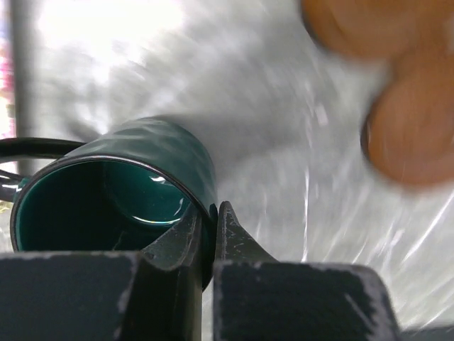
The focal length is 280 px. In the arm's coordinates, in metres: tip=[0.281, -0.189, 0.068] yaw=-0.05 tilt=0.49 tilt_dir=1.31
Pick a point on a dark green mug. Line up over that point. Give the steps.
Dark green mug: at (117, 190)
Going straight down, the gripper lands at: (210, 168)
Gap right in the picture ≈ -0.061 m
Gap up in the picture ≈ -0.006 m
Picture right, in the arm's axes = (cos(yaw), sin(yaw)) = (cos(-0.05), sin(-0.05)) = (0.999, -0.050)
Picture up, in the arm's axes = (-sin(yaw), cos(yaw)) = (0.050, 0.999)
Move = gap right × picture right + gap up × picture up = -0.061 × (0.999, -0.050) + (-0.006) × (0.050, 0.999) = (-0.061, -0.003) m
New position = tip + move = (0.281, -0.189) + (-0.061, -0.003) = (0.220, -0.192) m
Distance to move = √((-0.061)² + (-0.003)²) = 0.061 m
Already lined up (within 0.02 m)? 0.061 ≥ 0.02, so no
